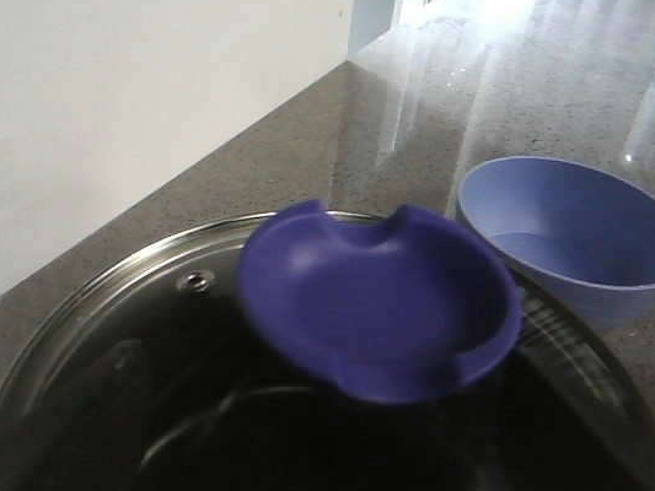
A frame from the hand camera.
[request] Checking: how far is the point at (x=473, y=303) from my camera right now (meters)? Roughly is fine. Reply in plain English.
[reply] It's 0.13m away.
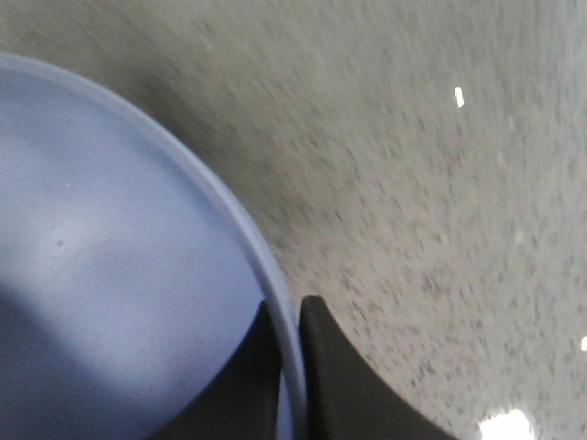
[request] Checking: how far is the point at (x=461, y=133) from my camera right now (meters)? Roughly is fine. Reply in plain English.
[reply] It's 0.22m away.
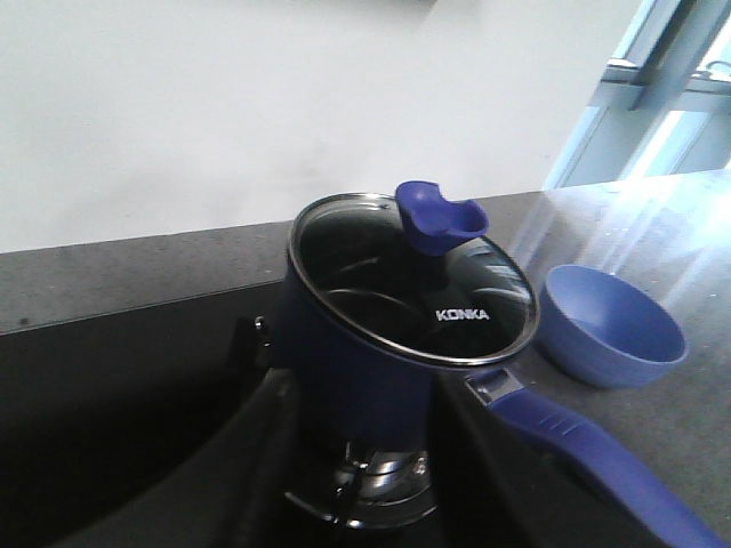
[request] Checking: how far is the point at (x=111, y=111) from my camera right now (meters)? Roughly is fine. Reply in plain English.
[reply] It's 0.45m away.
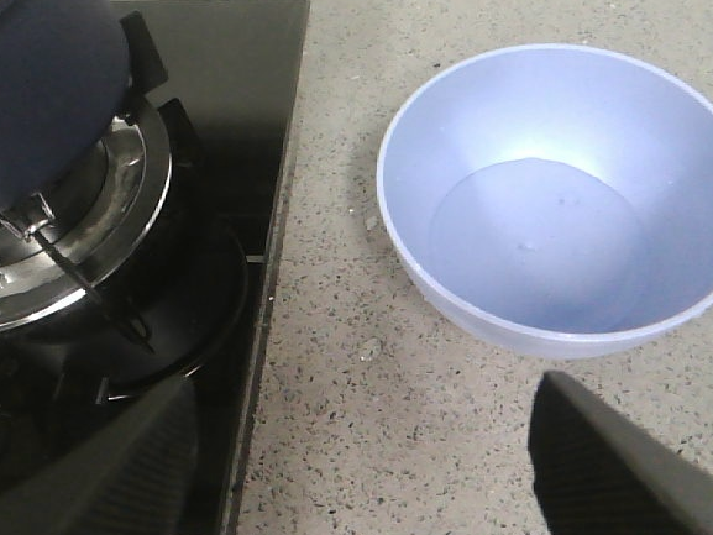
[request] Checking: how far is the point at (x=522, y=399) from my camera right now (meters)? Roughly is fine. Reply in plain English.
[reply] It's 0.27m away.
